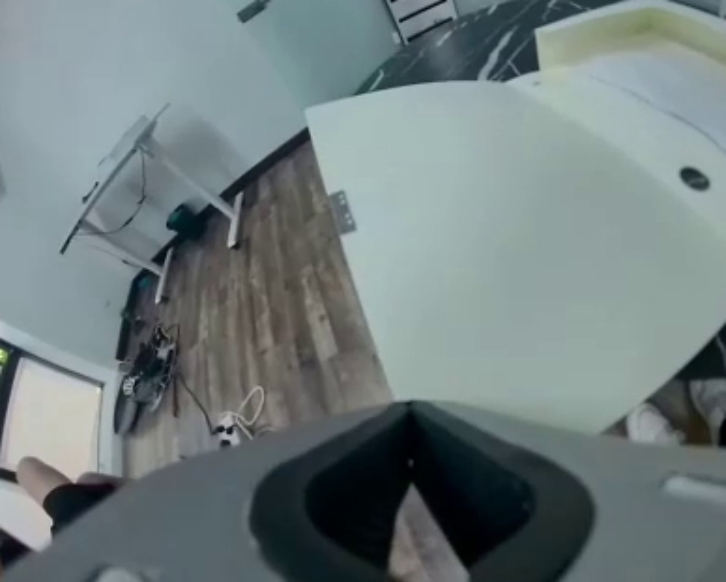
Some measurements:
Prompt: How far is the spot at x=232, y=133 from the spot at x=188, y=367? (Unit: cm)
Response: about 160cm

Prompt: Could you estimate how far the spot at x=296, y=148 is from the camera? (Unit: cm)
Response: about 206cm

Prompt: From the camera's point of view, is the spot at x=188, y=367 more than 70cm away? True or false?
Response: true

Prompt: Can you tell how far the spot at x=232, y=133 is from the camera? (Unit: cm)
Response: about 181cm

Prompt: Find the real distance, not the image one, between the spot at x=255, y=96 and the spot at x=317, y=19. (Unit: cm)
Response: about 66cm

